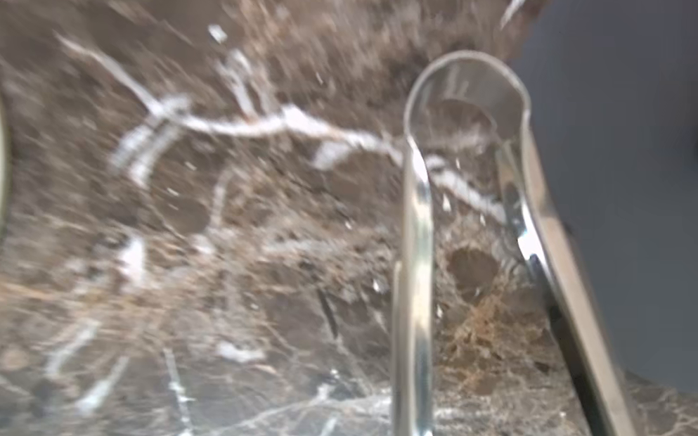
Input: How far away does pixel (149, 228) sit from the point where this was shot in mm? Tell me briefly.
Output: Depth: 170 millimeters.
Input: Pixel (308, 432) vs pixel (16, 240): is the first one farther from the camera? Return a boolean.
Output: False
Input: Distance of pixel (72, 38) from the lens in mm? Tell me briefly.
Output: Looks like 180 millimeters.
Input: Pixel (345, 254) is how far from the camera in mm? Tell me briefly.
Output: 156 millimeters from the camera.
